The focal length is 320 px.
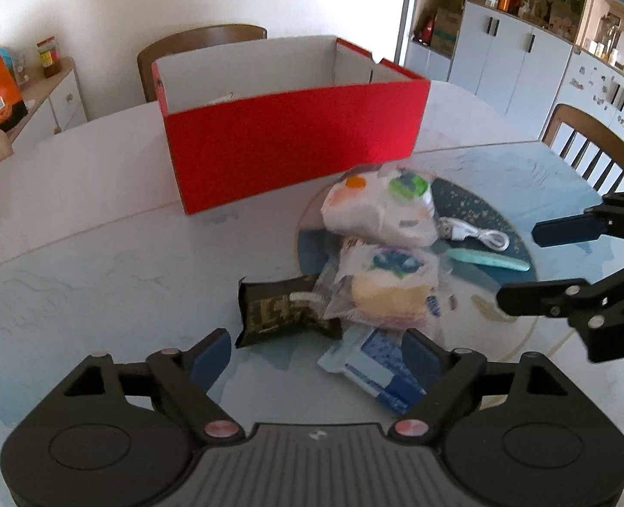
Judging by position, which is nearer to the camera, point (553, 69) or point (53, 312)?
point (53, 312)

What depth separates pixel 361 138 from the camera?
1.064ft

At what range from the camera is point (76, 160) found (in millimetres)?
363

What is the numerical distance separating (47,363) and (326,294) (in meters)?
0.23

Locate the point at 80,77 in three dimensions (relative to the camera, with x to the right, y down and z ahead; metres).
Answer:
(-0.805, -0.612, 0.779)

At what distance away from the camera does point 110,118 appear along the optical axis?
44.3cm

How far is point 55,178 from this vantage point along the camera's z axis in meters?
0.34

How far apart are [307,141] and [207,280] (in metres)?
0.16

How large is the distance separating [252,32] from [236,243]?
3.188 feet

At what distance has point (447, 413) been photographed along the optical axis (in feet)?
0.20

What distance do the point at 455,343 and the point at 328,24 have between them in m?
1.23

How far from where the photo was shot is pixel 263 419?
183 mm

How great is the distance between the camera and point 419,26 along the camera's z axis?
2312mm

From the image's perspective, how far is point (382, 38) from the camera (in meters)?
1.12

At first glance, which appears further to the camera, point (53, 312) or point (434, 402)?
point (53, 312)

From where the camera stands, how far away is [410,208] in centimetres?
22.3

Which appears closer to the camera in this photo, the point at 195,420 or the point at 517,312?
the point at 195,420

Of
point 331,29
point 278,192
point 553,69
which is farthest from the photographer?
point 553,69

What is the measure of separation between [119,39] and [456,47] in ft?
7.83

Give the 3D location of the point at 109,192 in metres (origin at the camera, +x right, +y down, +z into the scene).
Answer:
(-0.232, -0.070, 0.315)

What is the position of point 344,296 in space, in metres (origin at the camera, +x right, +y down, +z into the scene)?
(0.021, 0.028, 0.211)

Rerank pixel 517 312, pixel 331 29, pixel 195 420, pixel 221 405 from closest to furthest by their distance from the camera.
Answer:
pixel 195 420, pixel 517 312, pixel 221 405, pixel 331 29

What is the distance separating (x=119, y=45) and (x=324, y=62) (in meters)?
0.85
